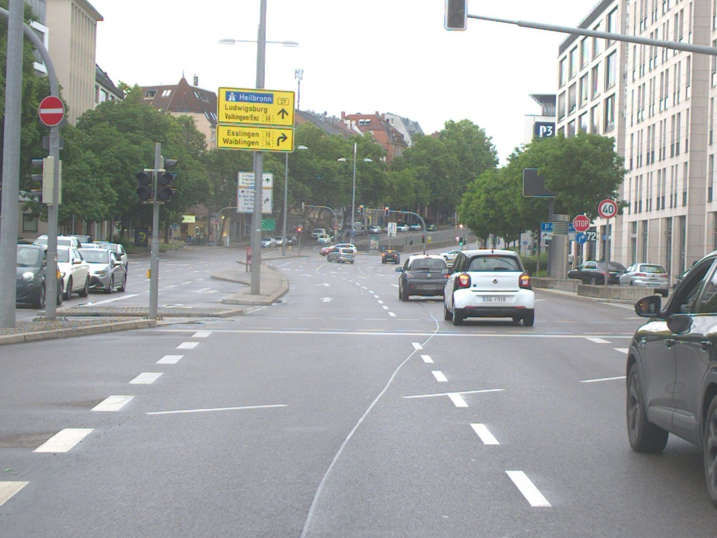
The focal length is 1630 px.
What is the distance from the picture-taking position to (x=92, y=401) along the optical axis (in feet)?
52.1

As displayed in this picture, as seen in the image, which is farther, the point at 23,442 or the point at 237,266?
the point at 237,266

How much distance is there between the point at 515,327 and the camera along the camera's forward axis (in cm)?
3029

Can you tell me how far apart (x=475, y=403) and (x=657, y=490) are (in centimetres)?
565

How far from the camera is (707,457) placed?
1008cm

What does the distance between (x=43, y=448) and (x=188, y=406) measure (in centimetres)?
340

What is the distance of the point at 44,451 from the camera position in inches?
480

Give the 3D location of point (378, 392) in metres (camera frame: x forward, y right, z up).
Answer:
(17.16, 0.21, -1.30)

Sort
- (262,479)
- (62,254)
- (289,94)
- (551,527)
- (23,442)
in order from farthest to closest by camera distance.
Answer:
1. (289,94)
2. (62,254)
3. (23,442)
4. (262,479)
5. (551,527)

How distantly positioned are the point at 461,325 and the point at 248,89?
2379 cm

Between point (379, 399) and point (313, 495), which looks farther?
point (379, 399)

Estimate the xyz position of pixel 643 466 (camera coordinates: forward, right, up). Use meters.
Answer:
(11.76, 2.06, -1.42)

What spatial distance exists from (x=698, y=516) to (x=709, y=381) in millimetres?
836

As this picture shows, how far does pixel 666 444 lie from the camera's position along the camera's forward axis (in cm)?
1163

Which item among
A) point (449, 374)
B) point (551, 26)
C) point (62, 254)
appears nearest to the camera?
point (449, 374)

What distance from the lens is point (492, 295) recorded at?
31909 mm

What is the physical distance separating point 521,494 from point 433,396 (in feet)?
22.2

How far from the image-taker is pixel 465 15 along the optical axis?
3181 cm

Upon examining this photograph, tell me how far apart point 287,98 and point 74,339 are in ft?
95.4

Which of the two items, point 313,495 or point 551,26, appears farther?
point 551,26

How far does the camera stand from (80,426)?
1380 cm

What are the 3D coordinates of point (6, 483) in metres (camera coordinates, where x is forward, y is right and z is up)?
(10.58, -2.29, -1.39)

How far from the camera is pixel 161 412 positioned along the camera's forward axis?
49.7 ft
